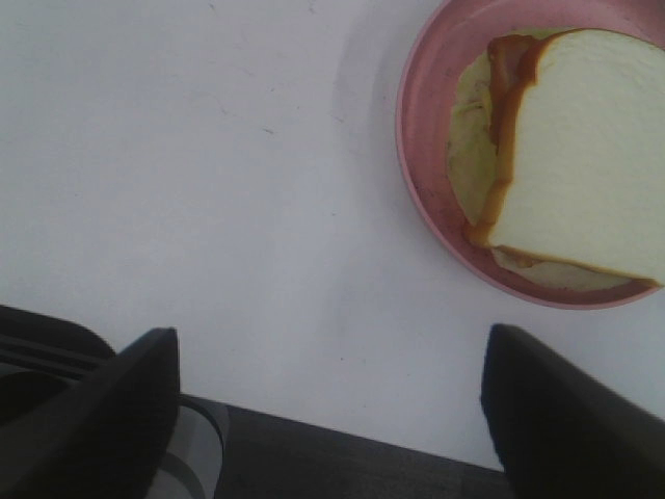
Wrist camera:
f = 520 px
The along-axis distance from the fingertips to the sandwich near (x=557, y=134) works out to 17.9 centimeters.
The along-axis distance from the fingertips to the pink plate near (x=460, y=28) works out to 24.1 centimeters.
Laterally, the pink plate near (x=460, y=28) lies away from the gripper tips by 8.4 centimeters right.
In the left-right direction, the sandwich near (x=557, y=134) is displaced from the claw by 12.6 centimeters right.
